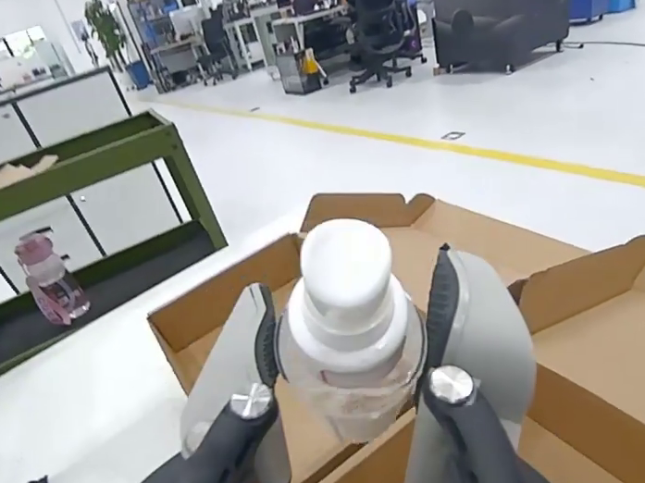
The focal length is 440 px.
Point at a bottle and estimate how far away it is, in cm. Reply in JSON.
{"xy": [58, 293], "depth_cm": 104.2}
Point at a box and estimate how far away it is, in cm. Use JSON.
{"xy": [415, 225], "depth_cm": 68.5}
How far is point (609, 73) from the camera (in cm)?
278.5
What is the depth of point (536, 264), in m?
0.541
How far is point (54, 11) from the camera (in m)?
5.222
